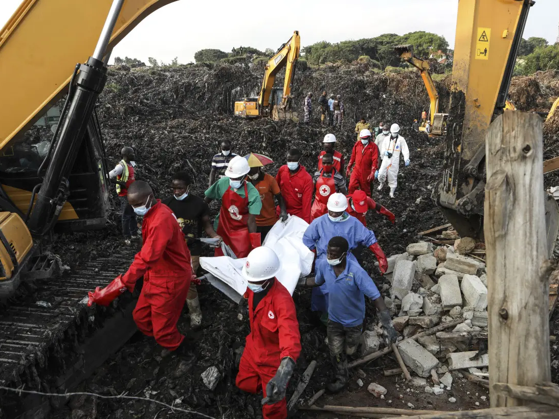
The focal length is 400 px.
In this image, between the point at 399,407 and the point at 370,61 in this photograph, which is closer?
the point at 399,407

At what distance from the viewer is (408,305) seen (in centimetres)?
492

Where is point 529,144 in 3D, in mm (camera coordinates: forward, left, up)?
(1925, -1188, 308)

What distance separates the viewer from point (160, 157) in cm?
1143

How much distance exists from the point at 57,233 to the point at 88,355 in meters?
2.55

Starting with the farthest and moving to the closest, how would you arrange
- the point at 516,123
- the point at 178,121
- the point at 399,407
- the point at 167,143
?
the point at 178,121
the point at 167,143
the point at 399,407
the point at 516,123

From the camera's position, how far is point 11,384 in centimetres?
290

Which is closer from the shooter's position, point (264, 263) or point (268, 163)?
point (264, 263)

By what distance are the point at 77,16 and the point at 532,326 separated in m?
4.22

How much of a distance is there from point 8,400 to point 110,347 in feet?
4.14

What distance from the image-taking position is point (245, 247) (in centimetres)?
515

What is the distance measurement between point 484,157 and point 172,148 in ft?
29.8

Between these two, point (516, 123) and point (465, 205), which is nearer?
point (516, 123)

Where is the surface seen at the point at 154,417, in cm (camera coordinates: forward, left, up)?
(338, 108, -179)

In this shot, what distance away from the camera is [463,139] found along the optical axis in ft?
16.5

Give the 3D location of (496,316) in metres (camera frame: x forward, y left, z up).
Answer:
(2.03, -1.09, -0.54)

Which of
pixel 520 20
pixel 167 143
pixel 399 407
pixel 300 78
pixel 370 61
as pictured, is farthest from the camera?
pixel 370 61

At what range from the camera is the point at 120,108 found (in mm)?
17431

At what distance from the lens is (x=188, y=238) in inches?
184

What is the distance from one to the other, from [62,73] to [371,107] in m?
20.5

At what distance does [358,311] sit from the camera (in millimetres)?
3820

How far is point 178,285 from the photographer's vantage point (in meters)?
3.81

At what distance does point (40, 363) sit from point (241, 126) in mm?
12840
